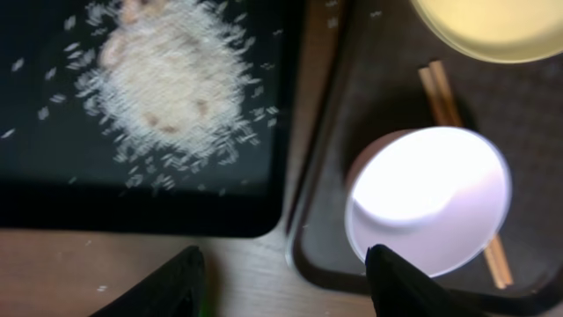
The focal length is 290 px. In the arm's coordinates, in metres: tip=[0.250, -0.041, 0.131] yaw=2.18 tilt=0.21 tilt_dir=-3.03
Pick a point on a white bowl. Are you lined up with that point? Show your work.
White bowl: pixel (428, 177)
Going straight down, the gripper lands at: (265, 154)
Gap right in the image ≈ 0.140 m
Gap up in the image ≈ -0.022 m
Image right, in the arm's axes = (cos(yaw), sin(yaw)) = (cos(2.18), sin(2.18)) = (-0.572, 0.820)
Image up, in the arm's axes = (-sin(yaw), cos(yaw)) = (-0.820, -0.572)
Move = gap right * image right + gap up * image up = 0.140 * (-0.572, 0.820) + (-0.022) * (-0.820, -0.572) = (-0.062, 0.127) m
Target = tip + move = (0.250, -0.041) + (-0.062, 0.127) = (0.188, 0.086) m
Distance to move = sqrt((-0.062)^2 + 0.127^2) = 0.141 m
Lined up (within 0.02 m)? 0.141 >= 0.02, so no
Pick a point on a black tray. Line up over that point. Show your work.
Black tray: pixel (508, 95)
Going straight down, the gripper lands at: (265, 154)
Gap right in the image ≈ 0.202 m
Gap up in the image ≈ 0.047 m
Image right, in the arm's axes = (cos(yaw), sin(yaw)) = (cos(2.18), sin(2.18)) = (-0.572, 0.820)
Image up, in the arm's axes = (-sin(yaw), cos(yaw)) = (-0.820, -0.572)
Move = gap right * image right + gap up * image up = 0.202 * (-0.572, 0.820) + 0.047 * (-0.820, -0.572) = (-0.154, 0.139) m
Target = tip + move = (0.250, -0.041) + (-0.154, 0.139) = (0.096, 0.098) m
Distance to move = sqrt((-0.154)^2 + 0.139^2) = 0.207 m
Lined up already (within 0.02 m)? 0.207 >= 0.02, so no
